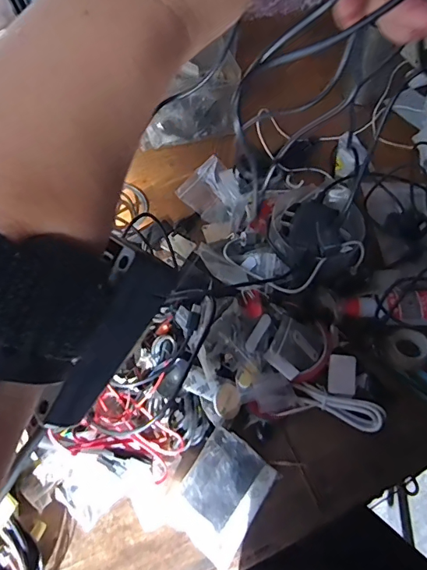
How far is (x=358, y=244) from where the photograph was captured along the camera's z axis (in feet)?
1.473

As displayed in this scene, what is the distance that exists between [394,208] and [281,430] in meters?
0.290

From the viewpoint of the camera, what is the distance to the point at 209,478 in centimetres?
36.6

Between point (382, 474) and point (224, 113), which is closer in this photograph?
point (382, 474)

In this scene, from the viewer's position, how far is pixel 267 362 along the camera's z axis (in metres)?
0.416

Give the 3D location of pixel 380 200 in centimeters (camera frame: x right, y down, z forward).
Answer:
(19.9, -10.2, 52.4)

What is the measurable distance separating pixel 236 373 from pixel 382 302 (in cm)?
17.6

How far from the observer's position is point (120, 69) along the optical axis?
4.59 inches

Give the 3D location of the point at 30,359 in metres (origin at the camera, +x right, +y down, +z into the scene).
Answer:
(-0.045, 0.018, 0.111)

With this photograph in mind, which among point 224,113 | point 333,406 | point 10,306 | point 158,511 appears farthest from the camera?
point 224,113

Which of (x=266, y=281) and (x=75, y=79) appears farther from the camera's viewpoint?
(x=266, y=281)

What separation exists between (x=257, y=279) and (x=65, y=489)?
24.3cm

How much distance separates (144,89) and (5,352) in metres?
0.079

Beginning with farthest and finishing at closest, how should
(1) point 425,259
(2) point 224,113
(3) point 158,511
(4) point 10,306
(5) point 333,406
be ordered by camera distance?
(2) point 224,113 > (1) point 425,259 > (5) point 333,406 > (3) point 158,511 > (4) point 10,306

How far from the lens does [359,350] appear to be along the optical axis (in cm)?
44.7

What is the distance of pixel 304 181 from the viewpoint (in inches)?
22.33

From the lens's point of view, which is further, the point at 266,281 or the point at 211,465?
the point at 266,281

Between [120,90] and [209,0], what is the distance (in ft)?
0.178

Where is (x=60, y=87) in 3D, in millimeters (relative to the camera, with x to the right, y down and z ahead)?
(-38, -49, 108)

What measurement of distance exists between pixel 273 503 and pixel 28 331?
333 mm

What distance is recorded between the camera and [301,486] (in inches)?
15.10

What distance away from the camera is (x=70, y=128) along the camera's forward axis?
11.0 cm

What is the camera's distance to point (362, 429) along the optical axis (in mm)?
404
